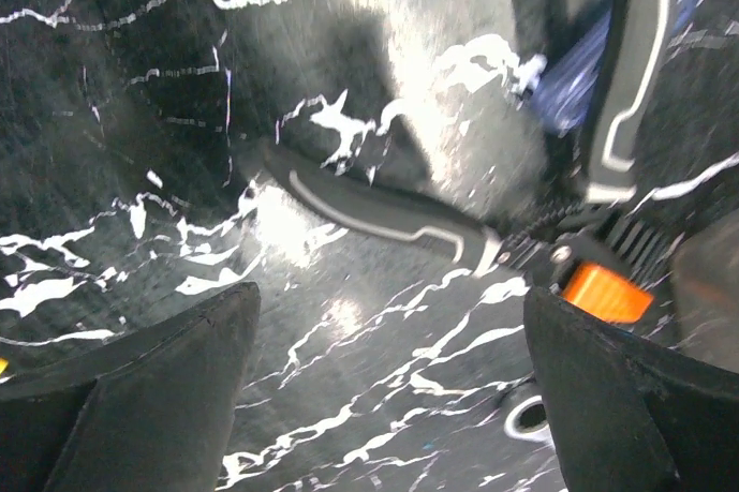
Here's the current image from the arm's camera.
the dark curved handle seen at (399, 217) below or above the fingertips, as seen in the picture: Above.
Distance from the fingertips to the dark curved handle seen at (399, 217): 0.033 m.
